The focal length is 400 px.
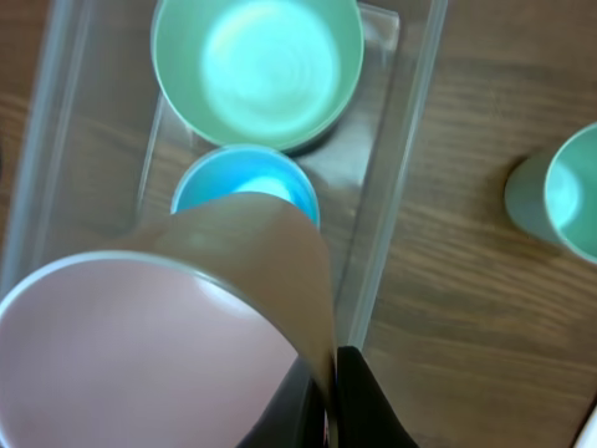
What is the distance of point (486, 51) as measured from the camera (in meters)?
0.28

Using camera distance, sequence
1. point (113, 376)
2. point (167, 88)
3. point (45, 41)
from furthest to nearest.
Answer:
1. point (45, 41)
2. point (167, 88)
3. point (113, 376)

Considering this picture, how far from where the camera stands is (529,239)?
0.912 feet

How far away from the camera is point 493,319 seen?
283mm

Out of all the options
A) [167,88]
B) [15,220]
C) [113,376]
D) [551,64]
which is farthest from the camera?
[551,64]

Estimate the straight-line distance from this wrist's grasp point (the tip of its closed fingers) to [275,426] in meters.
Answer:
0.04

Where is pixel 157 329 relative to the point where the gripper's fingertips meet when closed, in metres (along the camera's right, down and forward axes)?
(-0.052, 0.000, 0.041)

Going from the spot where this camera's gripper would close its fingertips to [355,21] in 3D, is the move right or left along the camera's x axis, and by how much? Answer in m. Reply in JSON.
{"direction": "right", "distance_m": 0.026}

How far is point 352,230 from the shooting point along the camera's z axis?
0.954 feet

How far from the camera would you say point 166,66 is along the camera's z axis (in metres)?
0.24

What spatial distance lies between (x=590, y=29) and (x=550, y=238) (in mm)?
162

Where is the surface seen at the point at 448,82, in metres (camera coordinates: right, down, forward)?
(0.107, -0.100, 0.279)

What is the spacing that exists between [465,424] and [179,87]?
305 mm

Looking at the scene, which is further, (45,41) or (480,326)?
(45,41)

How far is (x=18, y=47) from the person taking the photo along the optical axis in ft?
1.02

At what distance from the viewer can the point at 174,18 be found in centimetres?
23.9

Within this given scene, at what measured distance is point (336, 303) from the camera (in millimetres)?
292

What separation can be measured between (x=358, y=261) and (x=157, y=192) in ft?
0.52

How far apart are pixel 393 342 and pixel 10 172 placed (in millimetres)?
314

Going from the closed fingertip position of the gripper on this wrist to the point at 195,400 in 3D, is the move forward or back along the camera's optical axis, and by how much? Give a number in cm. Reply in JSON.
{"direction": "forward", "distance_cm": 3.4}

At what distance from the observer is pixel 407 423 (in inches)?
11.57

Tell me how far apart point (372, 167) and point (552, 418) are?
22.7 centimetres

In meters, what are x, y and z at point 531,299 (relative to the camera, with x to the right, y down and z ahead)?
(0.168, 0.054, 0.280)

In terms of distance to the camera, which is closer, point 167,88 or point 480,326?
point 167,88

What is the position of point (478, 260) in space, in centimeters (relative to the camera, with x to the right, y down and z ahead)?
(13.0, 2.6, 28.3)

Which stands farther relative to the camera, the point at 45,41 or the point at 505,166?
the point at 45,41

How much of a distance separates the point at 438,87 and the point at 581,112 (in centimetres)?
10.2
